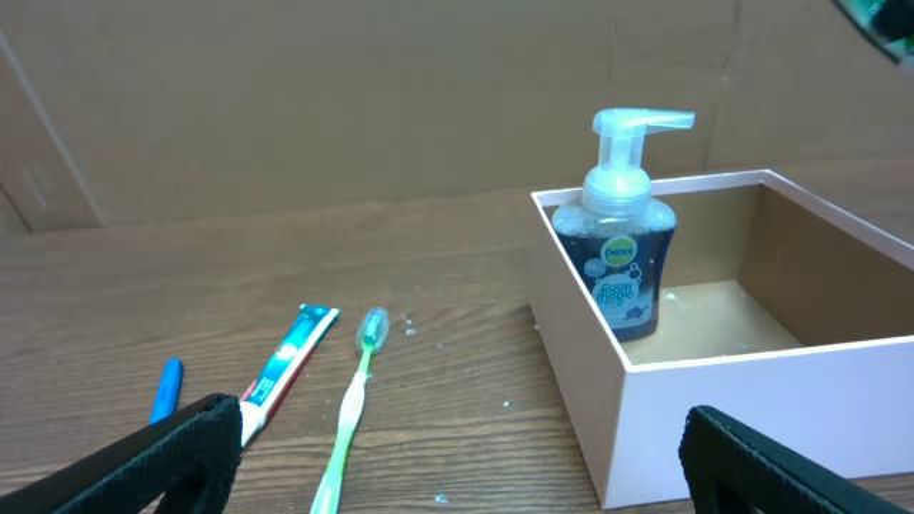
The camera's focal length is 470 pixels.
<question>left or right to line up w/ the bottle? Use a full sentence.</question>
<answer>In the photo, the bottle is found to the right of the gripper.</answer>
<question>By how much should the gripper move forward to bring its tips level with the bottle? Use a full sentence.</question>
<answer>In the pointing direction, the distance still to close between the jaws and the bottle is 20.9 centimeters.</answer>
